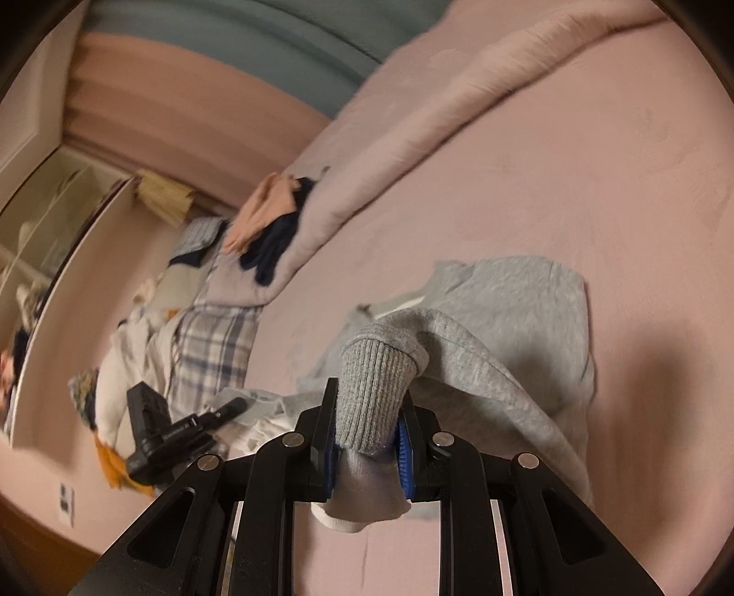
1. Please report the distance between the lens and the point at (361, 393). Measure in centimetres.
9.0 centimetres
2. Please report the distance between the lens and the point at (211, 390). Measure in centimetres.
71.6 centimetres
3. Please report the distance between the lens and the point at (129, 280). Measure in centimetres.
101.7 centimetres
